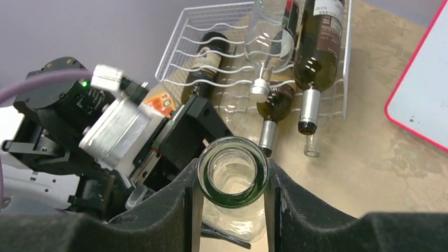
Q1. I want to know how far the brown label at (331, 25) is from the camera. Answer in m. Round it. Number only.
A1. 0.47

Q2. Kindly provide the distance between the wine bottle at (273, 109) and the brown label at (331, 25). Answer in m. Round it. Number only.
A2. 0.18

Q3. Please tell me the depth of the wine bottle at (273, 109) as seen from the camera. Answer in m. Round it. Number only.
A3. 0.57

Q4. gripper aperture needed for the brown label at (331, 25) in m? Round it. Number only.
A4. 0.04

